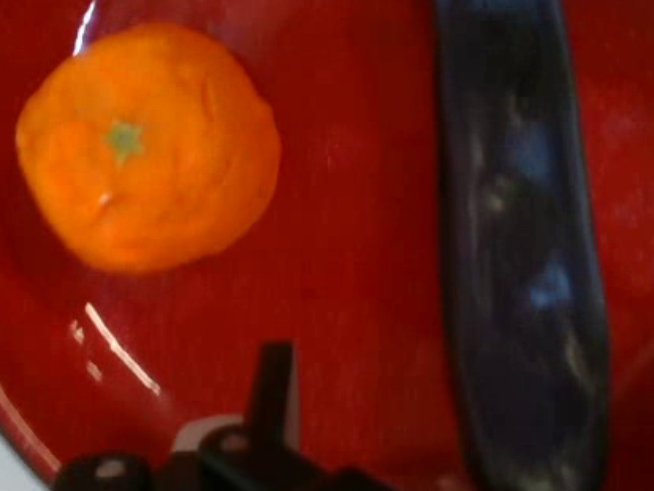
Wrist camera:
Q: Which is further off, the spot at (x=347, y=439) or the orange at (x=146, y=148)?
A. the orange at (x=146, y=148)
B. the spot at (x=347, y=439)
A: B. the spot at (x=347, y=439)
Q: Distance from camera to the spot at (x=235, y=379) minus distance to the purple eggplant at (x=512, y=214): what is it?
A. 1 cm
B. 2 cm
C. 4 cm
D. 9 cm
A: C. 4 cm
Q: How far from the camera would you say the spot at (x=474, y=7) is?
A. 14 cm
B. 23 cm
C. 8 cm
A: B. 23 cm
